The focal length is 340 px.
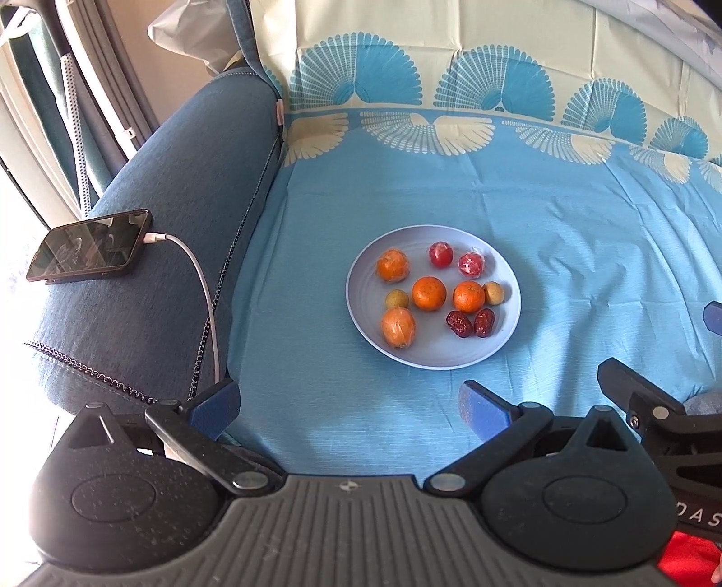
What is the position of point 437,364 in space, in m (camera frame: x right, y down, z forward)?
(0.085, 0.062, 0.326)

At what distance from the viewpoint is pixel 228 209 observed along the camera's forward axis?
40.1cm

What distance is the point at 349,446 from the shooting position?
29.7 centimetres

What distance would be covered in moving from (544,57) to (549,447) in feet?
2.430

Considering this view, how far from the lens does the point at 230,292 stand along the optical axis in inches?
15.30

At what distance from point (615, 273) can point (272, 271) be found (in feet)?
1.541

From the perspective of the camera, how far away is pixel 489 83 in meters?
0.528

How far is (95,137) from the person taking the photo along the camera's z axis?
1.892 ft

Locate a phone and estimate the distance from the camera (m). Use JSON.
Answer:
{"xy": [90, 245], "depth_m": 0.253}

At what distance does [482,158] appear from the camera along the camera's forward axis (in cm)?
52.1

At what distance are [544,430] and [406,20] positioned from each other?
675mm

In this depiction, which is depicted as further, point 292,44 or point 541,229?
point 292,44

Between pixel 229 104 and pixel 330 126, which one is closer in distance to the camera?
pixel 229 104

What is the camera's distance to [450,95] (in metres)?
0.561

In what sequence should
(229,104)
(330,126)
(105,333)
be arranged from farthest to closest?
(330,126) → (229,104) → (105,333)

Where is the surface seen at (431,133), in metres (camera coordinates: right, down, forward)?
(0.152, -0.321, 0.573)

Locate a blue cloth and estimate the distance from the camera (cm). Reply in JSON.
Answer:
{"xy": [564, 270], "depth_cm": 37.7}

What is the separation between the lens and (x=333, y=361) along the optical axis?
13.43 inches

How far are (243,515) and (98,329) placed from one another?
0.852 ft

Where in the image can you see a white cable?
(204,284)
